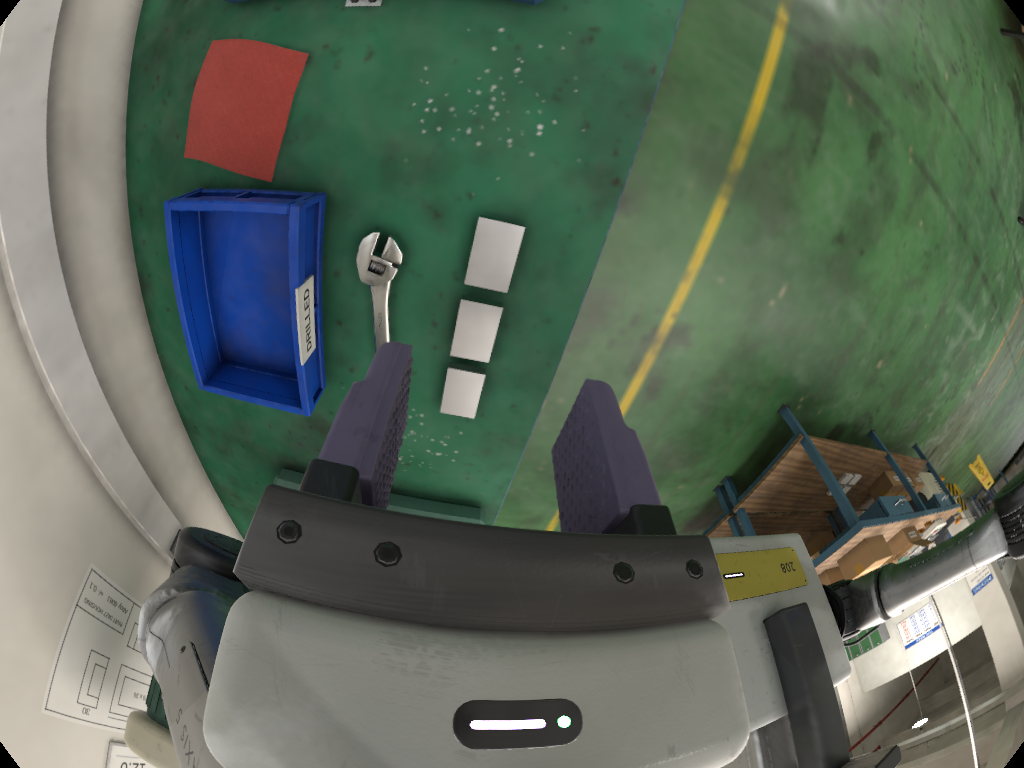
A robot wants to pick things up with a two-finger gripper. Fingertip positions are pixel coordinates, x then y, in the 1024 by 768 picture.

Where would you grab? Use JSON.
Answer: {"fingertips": [[438, 384], [487, 393]]}

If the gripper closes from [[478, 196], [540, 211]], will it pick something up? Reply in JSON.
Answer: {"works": false, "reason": "misses"}

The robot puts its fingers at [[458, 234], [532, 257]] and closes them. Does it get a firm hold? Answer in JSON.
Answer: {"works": true}

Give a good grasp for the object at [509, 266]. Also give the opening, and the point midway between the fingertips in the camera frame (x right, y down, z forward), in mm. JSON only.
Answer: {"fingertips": [[463, 246], [525, 259]], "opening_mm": 71, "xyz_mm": [-20, -146, 403]}

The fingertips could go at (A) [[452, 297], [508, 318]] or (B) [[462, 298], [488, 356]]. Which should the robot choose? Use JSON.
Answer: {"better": "A", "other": "finger_hits_object"}

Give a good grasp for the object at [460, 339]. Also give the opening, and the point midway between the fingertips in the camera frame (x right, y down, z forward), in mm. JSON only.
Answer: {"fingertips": [[447, 321], [503, 333]], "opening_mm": 71, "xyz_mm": [-44, -70, 461]}

